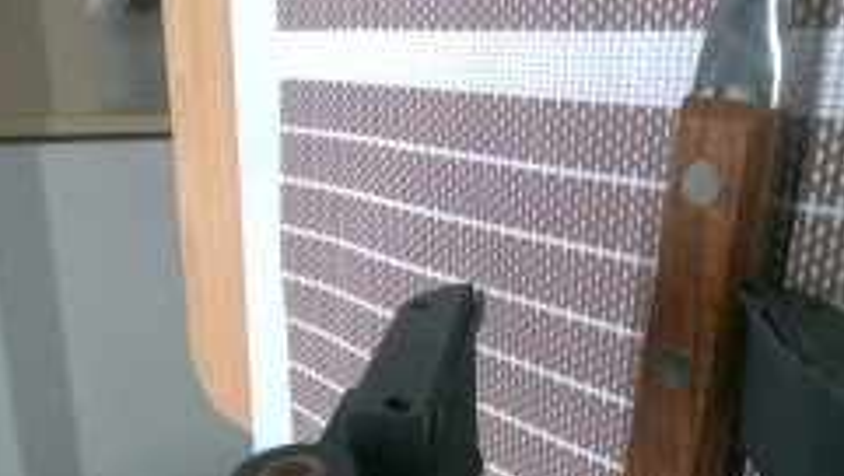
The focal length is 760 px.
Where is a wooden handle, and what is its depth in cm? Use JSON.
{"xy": [712, 208], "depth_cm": 9.1}
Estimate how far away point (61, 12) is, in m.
1.049
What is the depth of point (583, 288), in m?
0.135
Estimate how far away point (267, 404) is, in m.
0.226
